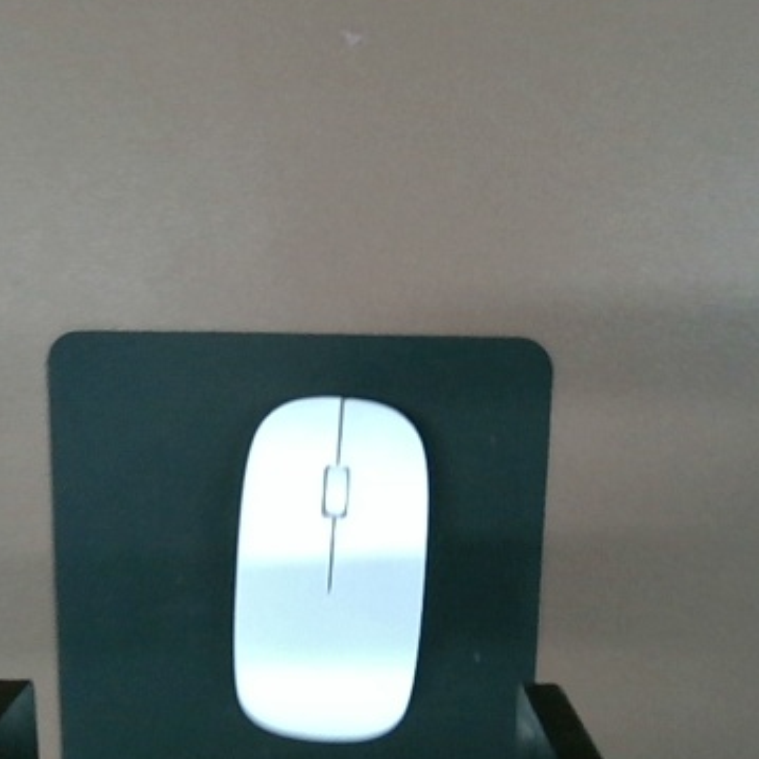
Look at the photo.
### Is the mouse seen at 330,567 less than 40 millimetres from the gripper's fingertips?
No

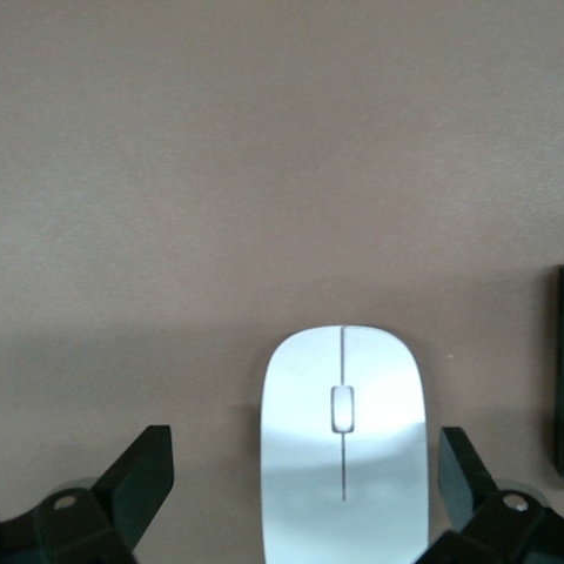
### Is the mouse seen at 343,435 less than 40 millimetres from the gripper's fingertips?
Yes

